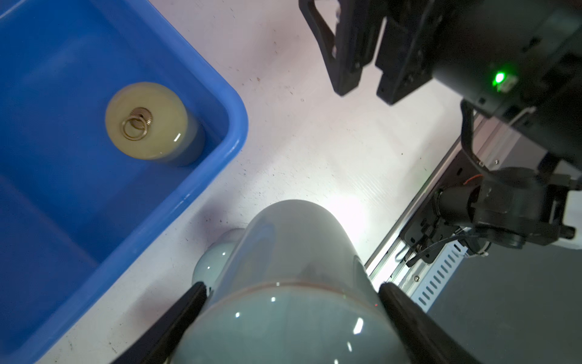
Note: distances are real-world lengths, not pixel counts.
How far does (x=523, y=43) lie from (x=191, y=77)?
0.247m

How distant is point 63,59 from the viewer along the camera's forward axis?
0.288m

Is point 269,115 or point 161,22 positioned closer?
point 161,22

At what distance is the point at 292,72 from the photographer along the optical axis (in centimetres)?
33.5

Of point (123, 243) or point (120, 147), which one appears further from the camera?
point (120, 147)

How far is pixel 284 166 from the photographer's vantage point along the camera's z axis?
32.7 centimetres

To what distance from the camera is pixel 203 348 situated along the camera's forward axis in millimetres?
59

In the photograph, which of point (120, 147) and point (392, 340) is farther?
point (120, 147)

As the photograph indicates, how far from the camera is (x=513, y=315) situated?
14.56 inches

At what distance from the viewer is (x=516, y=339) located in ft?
1.208

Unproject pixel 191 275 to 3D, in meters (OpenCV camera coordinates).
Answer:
(-0.149, 0.134, 0.301)

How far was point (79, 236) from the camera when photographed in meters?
0.282

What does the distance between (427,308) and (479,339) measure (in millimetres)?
118

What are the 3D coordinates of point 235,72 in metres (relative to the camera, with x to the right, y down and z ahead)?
(-0.090, -0.158, 0.322)

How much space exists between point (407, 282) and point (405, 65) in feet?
1.135

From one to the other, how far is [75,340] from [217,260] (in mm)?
254

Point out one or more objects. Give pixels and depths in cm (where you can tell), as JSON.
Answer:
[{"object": "grey-blue glazed ceramic canister", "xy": [298, 246]}, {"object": "white table", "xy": [315, 142], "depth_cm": 33.6}, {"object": "bright blue rectangular plastic basket", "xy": [238, 126], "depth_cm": 19.6}]

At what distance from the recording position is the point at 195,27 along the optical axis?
31.6 centimetres
